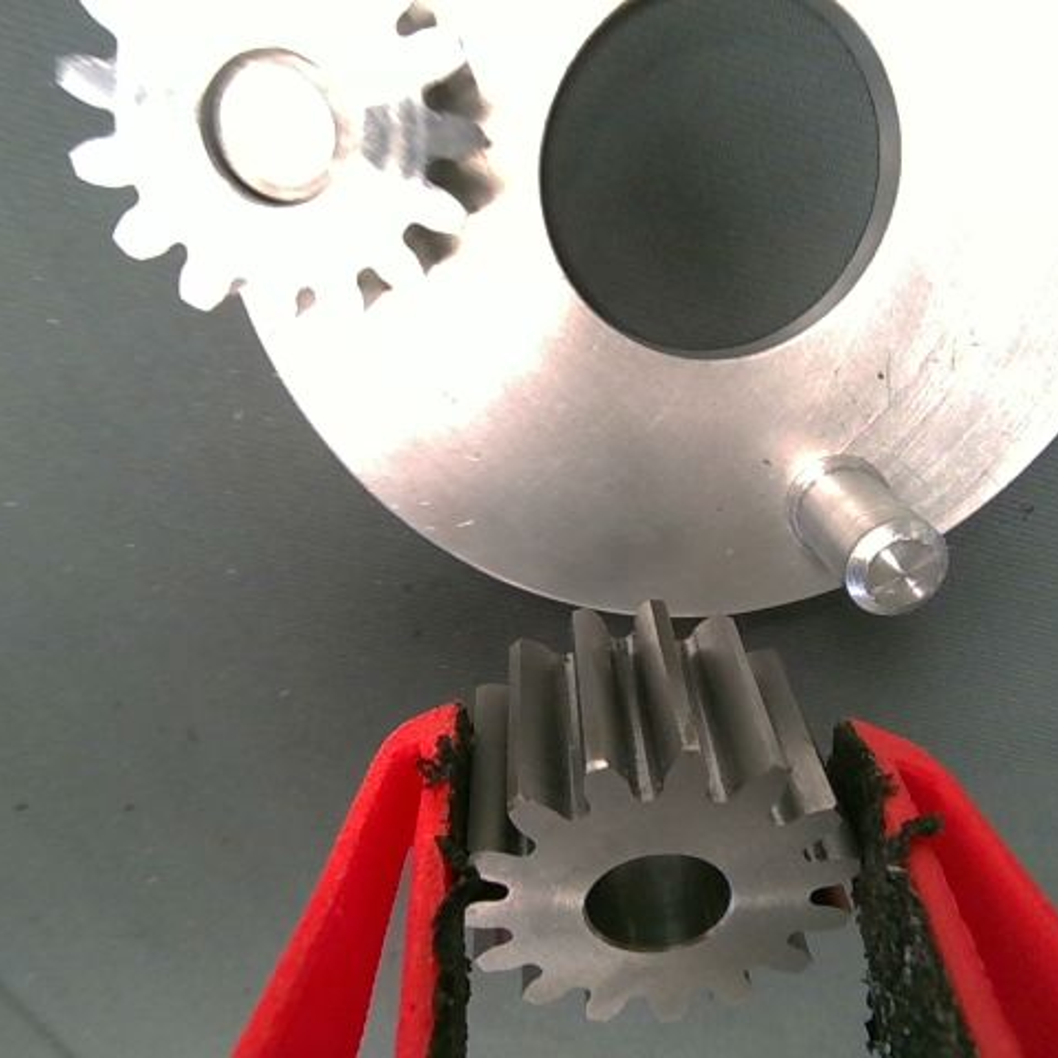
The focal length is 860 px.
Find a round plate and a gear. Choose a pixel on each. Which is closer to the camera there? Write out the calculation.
Round plate: at (609, 472), depth: about 13.5 cm
Gear: at (657, 827), depth: about 8.0 cm
Depths: 8.0 < 13.5
Closer: gear
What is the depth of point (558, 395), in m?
0.13
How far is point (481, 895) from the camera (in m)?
0.08
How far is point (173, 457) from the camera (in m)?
0.13
